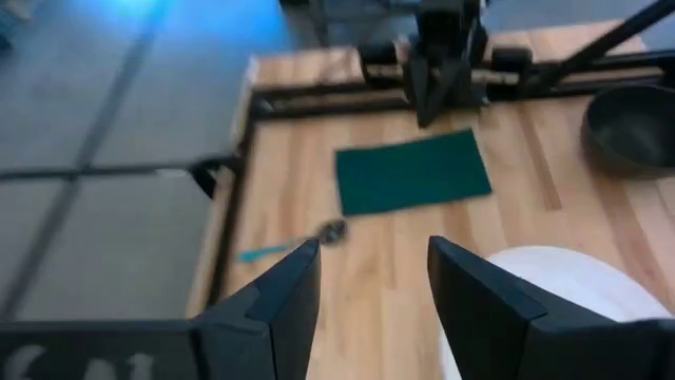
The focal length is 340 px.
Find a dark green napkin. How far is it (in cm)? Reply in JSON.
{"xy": [425, 172], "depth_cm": 53.9}
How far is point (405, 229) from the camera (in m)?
0.505
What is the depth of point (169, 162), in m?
1.832
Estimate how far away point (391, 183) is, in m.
0.537
